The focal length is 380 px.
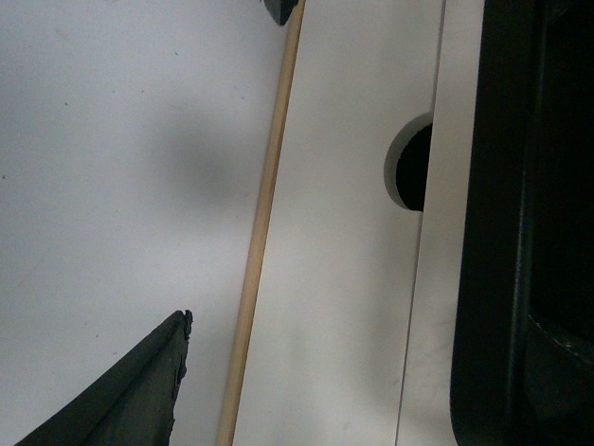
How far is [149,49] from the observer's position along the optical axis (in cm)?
21.5

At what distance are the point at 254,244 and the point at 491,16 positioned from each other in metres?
0.186

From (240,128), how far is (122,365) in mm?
194

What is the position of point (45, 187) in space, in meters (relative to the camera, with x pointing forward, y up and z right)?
(0.181, 0.017, -0.121)

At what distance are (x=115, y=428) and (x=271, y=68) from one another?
0.809ft

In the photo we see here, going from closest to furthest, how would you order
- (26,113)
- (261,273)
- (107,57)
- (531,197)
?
(531,197) → (26,113) → (107,57) → (261,273)

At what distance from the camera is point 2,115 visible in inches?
6.78

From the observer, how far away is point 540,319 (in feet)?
0.280

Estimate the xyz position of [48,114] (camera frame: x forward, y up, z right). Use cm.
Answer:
(18.3, 5.3, -12.1)

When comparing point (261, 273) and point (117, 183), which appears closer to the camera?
point (117, 183)

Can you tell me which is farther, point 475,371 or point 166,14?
point 166,14

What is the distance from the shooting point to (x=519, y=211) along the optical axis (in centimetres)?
8.0

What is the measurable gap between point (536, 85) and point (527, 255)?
1.47 inches

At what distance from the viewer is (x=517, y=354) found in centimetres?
8.1

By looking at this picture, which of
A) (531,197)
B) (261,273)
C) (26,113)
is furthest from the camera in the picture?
(261,273)

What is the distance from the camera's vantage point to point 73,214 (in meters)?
0.187

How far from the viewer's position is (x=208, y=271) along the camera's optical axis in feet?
0.756

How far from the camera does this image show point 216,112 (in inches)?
9.36

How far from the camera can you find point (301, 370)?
20.8 centimetres

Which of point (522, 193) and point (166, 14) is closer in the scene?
point (522, 193)

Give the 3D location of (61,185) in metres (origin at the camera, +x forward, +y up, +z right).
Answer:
(0.185, 0.019, -0.116)

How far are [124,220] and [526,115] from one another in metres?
0.187

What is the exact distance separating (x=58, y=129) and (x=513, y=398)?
213 millimetres
